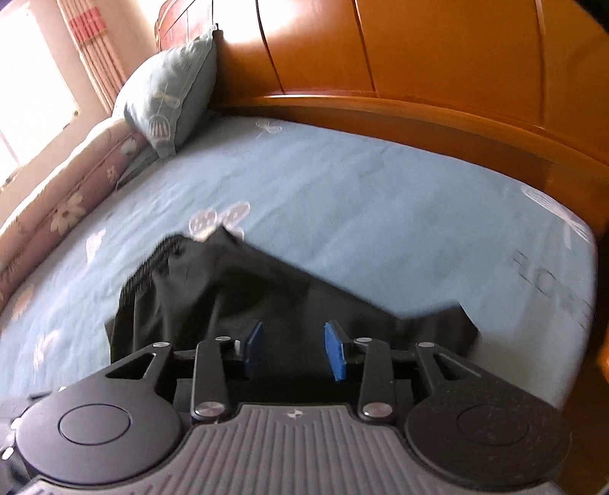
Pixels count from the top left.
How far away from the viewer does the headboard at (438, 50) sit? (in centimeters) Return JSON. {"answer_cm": 24.8}
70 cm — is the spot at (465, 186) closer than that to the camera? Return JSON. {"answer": true}
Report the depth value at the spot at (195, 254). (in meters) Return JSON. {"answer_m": 0.279}
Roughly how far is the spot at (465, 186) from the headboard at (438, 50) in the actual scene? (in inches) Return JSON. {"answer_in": 7.1}
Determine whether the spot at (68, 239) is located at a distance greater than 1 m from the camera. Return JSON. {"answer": false}
